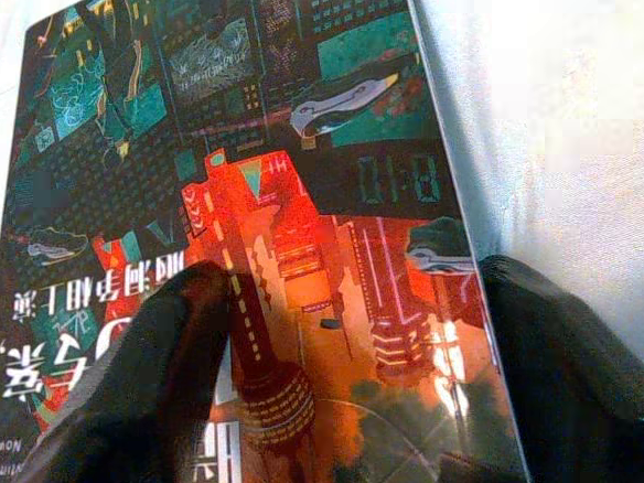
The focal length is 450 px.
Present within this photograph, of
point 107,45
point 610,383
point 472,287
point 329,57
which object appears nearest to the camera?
point 610,383

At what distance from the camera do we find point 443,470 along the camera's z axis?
8.1 centimetres

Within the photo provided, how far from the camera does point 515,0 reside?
0.348 ft

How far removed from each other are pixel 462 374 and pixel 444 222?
29mm

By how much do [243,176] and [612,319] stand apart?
0.278 feet

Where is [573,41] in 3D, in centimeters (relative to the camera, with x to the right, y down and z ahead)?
(5.5, -4.4, 10.0)

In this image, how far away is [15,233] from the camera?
141 mm

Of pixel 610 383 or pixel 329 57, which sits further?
pixel 329 57

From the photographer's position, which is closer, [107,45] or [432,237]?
[432,237]

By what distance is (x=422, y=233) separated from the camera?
0.09 meters

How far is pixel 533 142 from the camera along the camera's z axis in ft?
0.33

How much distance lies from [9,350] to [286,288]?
9.0 centimetres

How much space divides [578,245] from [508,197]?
0.02 metres

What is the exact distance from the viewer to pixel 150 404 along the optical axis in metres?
0.06

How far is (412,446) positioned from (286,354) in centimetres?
3.1

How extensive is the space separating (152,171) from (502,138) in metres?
0.09

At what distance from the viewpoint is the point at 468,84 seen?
0.350 ft

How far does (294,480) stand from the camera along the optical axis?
0.09 m

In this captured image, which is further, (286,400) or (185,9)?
(185,9)

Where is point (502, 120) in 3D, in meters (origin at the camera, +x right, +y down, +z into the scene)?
(0.041, -0.027, 0.103)

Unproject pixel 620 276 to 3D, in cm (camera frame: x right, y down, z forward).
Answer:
(5.8, 0.7, 8.8)

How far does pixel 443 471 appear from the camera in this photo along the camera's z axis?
0.08 meters

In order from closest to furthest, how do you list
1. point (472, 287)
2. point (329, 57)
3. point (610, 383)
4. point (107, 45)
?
1. point (610, 383)
2. point (472, 287)
3. point (329, 57)
4. point (107, 45)
